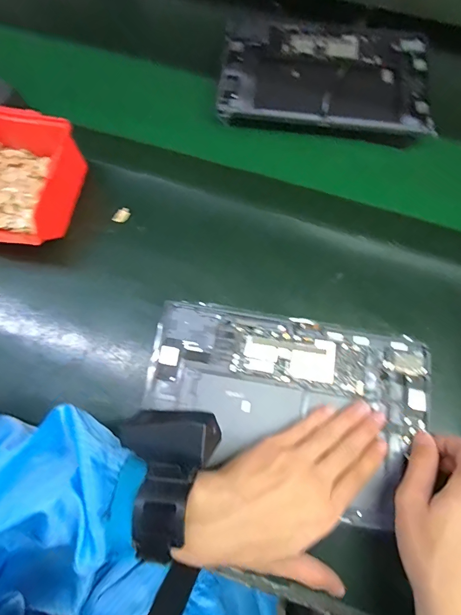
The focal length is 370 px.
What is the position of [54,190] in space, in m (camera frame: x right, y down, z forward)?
(-0.175, -0.116, 0.365)

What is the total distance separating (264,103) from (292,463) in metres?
0.399

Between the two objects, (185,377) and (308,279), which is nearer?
(185,377)

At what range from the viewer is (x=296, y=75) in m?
0.455

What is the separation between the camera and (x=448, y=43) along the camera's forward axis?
502 mm

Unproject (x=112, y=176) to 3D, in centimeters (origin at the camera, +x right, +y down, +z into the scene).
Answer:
(-13.7, -15.1, 42.5)

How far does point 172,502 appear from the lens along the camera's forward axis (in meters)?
0.247

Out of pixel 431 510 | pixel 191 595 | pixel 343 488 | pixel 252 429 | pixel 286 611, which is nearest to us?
pixel 431 510

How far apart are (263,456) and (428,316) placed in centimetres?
22.6

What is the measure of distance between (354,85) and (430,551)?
0.492m

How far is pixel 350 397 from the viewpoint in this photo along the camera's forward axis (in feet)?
1.119

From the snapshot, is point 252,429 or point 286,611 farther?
point 286,611

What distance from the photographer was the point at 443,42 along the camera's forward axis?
1.649 ft

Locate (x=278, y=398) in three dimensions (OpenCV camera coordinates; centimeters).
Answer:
(4.5, 8.5, 34.3)

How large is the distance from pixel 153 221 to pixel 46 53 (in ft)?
1.117

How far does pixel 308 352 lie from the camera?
1.171 ft

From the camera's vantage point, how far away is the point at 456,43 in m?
0.503

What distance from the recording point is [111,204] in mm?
418

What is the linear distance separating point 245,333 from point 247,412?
0.246 feet

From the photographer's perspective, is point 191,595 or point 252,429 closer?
point 252,429

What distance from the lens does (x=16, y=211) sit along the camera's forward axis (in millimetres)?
405

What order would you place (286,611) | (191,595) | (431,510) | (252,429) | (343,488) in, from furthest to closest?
(286,611), (191,595), (252,429), (343,488), (431,510)

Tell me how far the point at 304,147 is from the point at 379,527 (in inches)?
16.69
